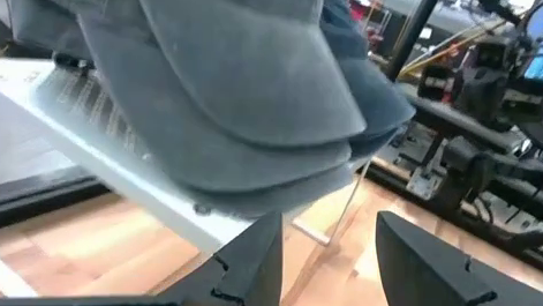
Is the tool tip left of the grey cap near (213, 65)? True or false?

False.

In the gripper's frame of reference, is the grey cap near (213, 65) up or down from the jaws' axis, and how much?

3.3 cm up.

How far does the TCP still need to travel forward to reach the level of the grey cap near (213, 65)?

12.3 cm.

